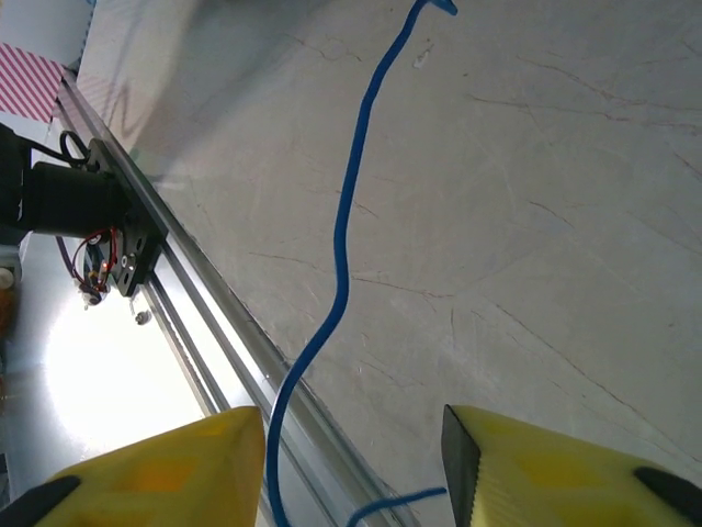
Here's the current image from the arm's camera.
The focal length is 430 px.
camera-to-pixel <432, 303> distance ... 7 in
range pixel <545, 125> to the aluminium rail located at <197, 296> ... 9 in
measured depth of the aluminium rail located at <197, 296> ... 12 in
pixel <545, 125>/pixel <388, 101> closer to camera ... pixel <545, 125>
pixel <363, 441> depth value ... 8 in
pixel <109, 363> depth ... 16 in
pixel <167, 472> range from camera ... 3 in
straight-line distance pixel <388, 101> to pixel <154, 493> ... 7 in
